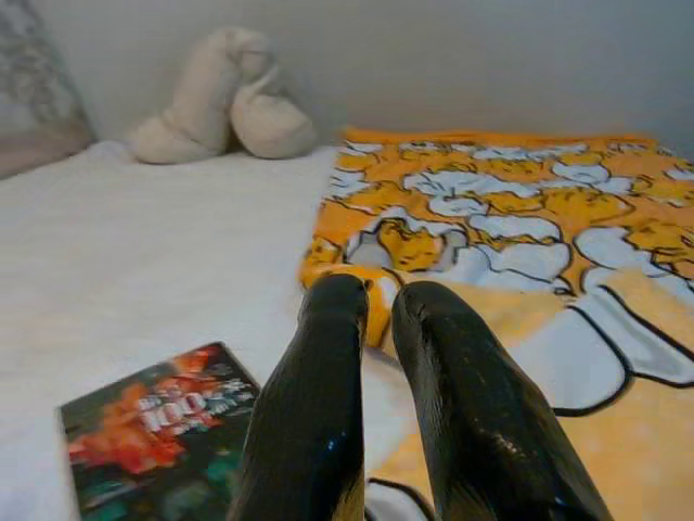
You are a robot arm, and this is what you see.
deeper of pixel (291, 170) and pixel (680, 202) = pixel (291, 170)
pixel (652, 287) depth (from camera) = 360 mm
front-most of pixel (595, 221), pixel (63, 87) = pixel (595, 221)
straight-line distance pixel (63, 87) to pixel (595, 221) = 1395 mm
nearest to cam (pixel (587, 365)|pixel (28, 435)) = pixel (587, 365)
